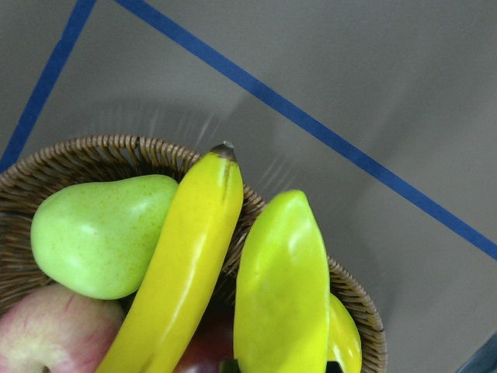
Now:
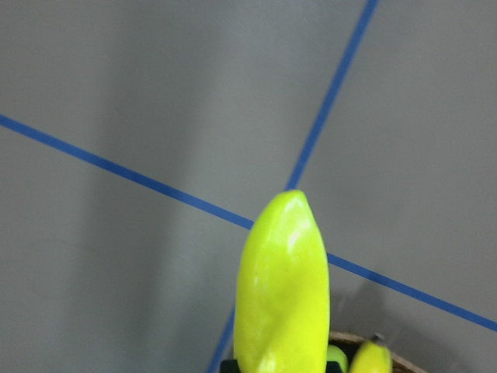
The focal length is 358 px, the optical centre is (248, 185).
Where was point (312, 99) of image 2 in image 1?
out of view
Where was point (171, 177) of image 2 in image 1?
out of view
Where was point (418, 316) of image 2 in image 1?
[297, 153]
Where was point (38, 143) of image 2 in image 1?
out of view
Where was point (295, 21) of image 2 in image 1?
out of view
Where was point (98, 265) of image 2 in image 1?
out of view
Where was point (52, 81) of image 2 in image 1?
out of view
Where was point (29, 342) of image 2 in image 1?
out of view
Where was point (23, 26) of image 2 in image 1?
out of view
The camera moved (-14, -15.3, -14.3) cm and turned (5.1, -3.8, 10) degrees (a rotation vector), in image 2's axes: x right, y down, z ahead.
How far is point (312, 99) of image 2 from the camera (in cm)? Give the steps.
Match in image 1: out of view, so can't triangulate
Depth ≈ 35.2 cm
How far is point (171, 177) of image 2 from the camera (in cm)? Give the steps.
Match in image 1: out of view, so can't triangulate
Depth ≈ 36.7 cm
